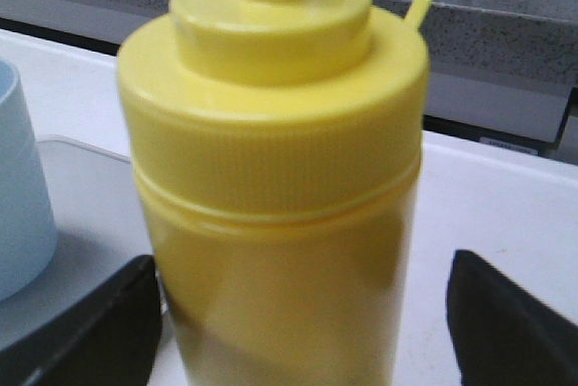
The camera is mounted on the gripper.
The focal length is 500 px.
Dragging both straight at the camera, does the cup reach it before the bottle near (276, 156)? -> no
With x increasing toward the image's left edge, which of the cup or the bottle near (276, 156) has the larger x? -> the cup
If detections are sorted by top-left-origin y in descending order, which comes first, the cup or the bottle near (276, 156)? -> the cup
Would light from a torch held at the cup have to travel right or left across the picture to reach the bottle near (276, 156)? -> right
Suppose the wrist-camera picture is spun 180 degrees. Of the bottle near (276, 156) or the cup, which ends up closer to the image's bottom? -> the bottle
